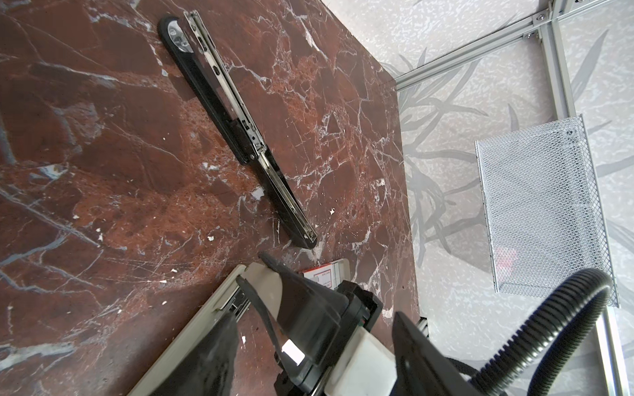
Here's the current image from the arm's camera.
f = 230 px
Of the point at (308, 244) and the point at (96, 325), which has the smaller depth? Answer: The point at (96, 325)
Which of the point at (326, 251) and the point at (233, 357) is at the greater distance from the camera? Answer: The point at (326, 251)
Does the point at (124, 24) lie farther from the camera than the point at (508, 203)? Write 1 for yes and 0 for no. Answer: 0
